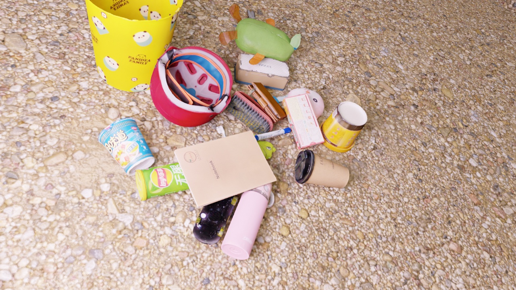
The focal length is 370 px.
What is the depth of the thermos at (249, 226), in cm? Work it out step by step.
Edges: (263, 185), (236, 259)
Real size parallel to the image plane ≈ 18.3 cm
Size in the image = √((263 - 236)² + (259 - 185)²) = 79 px
Depth = focal length × real size / size in the image = 370 × 18.3 / 79 = 85.7 cm
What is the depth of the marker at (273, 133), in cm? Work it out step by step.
Edges: (255, 138), (291, 129)
Real size parallel to the image plane ≈ 10.2 cm
Size in the image = √((291 - 255)² + (138 - 129)²) = 37 px
Depth = focal length × real size / size in the image = 370 × 10.2 / 37 = 102.0 cm
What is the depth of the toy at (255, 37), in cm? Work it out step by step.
Edges: (229, 11), (300, 41)
Real size parallel to the image plane ≈ 24.2 cm
Size in the image = √((300 - 229)² + (41 - 11)²) = 77 px
Depth = focal length × real size / size in the image = 370 × 24.2 / 77 = 116.3 cm
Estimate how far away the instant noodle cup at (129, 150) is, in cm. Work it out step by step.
Edges: (108, 125), (134, 174)
Real size parallel to the image plane ≈ 12.9 cm
Size in the image = √((134 - 108)² + (174 - 125)²) = 55 px
Depth = focal length × real size / size in the image = 370 × 12.9 / 55 = 86.8 cm
